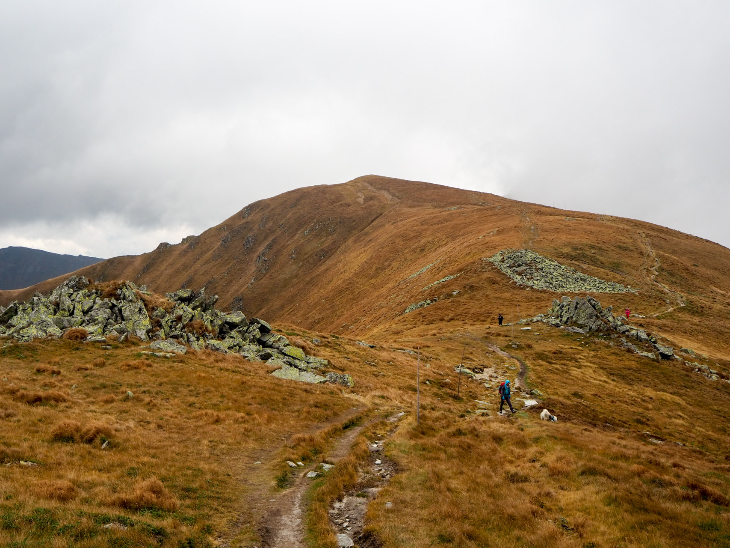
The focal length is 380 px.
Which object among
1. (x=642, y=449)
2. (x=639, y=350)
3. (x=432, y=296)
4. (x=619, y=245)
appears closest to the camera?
(x=642, y=449)

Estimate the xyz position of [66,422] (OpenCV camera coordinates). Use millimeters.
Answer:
(-11657, 5786, 14096)

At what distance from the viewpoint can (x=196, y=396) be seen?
67.7 feet

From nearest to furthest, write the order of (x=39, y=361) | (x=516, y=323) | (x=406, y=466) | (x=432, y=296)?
(x=406, y=466), (x=39, y=361), (x=516, y=323), (x=432, y=296)

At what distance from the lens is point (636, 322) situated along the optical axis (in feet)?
166

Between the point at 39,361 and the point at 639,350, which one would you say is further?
the point at 639,350

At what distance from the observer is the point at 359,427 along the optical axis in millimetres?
20684

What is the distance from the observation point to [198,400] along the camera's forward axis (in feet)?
66.2

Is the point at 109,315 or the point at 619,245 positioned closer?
the point at 109,315

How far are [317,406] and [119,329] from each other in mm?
16886

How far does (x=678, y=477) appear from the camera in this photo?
14.7 meters

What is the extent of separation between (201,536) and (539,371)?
3370 centimetres

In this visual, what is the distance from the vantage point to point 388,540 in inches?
394

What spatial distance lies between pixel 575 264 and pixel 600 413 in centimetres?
4587

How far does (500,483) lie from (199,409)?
1459cm

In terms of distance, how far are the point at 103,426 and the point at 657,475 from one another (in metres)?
21.0

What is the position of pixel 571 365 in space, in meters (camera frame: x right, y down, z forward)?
(20.54, 9.23, 38.51)

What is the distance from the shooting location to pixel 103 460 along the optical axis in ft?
40.2

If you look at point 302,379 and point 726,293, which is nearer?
point 302,379

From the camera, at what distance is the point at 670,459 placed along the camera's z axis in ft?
56.9

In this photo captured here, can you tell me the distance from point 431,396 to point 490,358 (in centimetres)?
1497

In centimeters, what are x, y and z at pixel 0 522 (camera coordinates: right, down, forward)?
(-779, 530, 767)

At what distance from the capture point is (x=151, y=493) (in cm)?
1036
